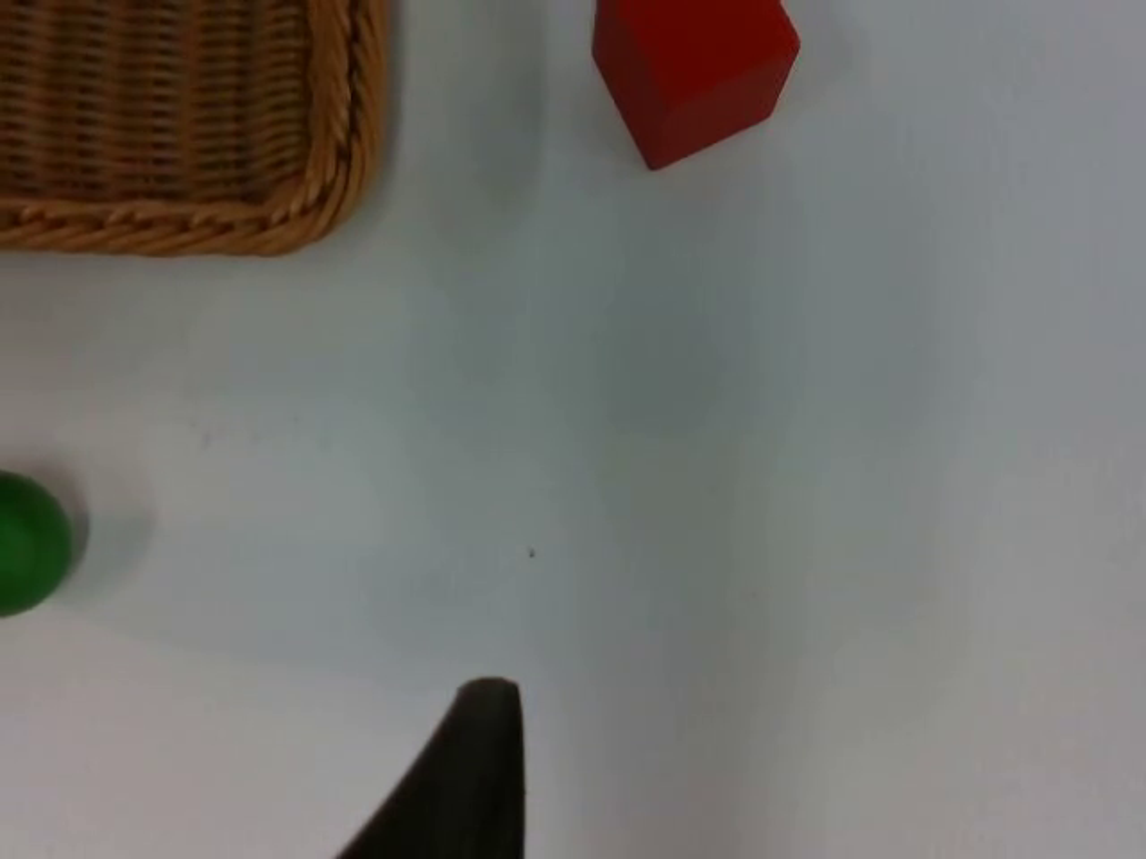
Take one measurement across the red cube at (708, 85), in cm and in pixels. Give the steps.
True size: about 6.1 cm
Opposite edges: (606, 85), (785, 85)
Size in the image = 785 - 606 = 179 px
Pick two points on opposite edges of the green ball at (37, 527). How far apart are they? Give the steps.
True size: about 3.6 cm
Opposite edges: (37, 484), (37, 605)
Size in the image = 605 - 484 = 121 px
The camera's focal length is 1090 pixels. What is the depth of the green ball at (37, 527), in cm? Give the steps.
Distance = focal length * true size / size in the image = 1090 * 3.6 / 121 = 32.4 cm
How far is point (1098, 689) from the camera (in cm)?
35.0
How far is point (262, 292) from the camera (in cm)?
36.5
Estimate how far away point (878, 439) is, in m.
0.363
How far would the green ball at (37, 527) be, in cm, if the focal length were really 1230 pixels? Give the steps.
Distance = focal length * true size / size in the image = 1230 * 3.6 / 121 = 36.6 cm
